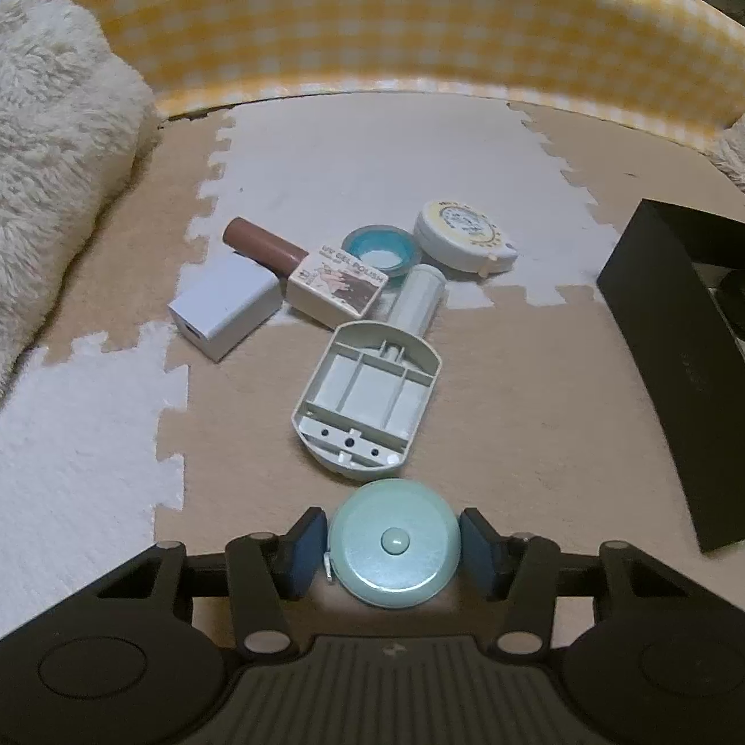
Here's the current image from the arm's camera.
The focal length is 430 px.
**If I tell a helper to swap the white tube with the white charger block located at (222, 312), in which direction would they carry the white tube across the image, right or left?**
left

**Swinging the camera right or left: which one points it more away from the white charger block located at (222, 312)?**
right

